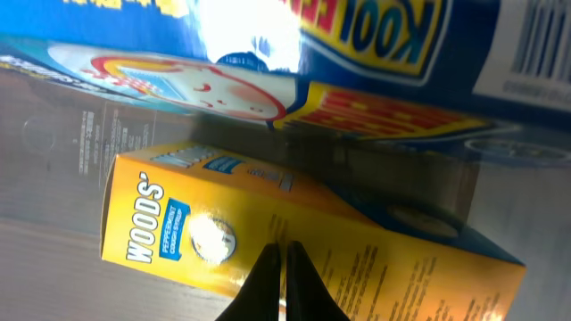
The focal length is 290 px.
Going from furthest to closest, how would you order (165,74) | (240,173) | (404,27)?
(240,173), (165,74), (404,27)

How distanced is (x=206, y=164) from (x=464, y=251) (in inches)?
3.53

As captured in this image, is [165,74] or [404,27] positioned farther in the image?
[165,74]

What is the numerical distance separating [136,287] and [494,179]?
20.8 cm

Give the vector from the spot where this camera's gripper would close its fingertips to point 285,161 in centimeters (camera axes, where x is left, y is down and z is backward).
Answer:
(-0.1, -3.3, -5.9)

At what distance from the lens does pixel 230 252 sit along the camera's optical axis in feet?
0.291

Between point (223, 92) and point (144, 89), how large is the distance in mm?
37

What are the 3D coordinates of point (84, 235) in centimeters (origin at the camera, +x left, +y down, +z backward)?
(11.6, 4.5, -16.8)

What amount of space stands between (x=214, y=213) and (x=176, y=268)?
0.070 feet

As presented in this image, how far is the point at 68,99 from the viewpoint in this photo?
159 millimetres

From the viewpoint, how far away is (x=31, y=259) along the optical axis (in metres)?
0.172

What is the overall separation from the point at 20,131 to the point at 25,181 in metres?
0.029

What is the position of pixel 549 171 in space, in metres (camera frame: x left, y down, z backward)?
(-0.136, 0.006, -0.147)

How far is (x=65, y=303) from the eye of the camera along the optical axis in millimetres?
173

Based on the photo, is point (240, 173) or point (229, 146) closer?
point (240, 173)

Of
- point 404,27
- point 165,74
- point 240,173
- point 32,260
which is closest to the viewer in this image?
point 404,27

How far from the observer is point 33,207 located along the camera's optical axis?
168mm

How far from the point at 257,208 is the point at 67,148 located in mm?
139

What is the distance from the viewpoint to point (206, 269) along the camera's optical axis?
0.089 m

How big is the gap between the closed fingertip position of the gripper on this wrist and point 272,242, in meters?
0.012

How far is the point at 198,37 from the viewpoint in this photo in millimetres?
48

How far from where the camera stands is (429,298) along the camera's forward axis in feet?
0.295

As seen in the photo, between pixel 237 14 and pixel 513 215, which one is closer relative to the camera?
pixel 237 14

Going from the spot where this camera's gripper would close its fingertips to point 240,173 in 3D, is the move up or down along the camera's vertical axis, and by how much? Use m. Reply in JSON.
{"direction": "up", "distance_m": 0.030}

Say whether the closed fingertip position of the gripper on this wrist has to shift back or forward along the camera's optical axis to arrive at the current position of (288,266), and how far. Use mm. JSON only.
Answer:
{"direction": "back", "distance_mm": 18}

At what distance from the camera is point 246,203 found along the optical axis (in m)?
0.087

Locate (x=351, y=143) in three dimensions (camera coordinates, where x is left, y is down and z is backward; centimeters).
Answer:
(-3.5, -0.8, -15.0)
